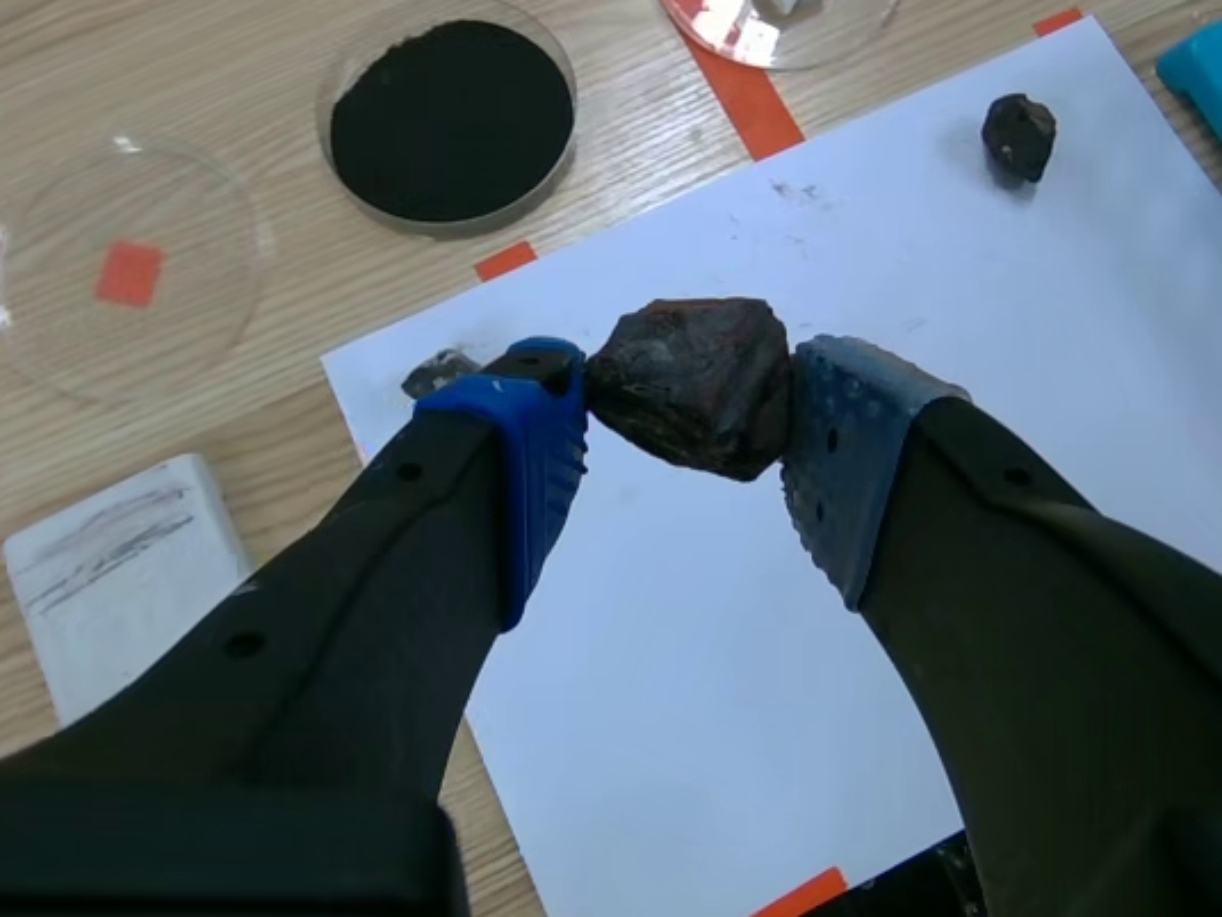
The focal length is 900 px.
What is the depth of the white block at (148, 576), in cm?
25.3
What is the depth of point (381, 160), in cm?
30.3
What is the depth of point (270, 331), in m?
0.291
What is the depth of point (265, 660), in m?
0.073
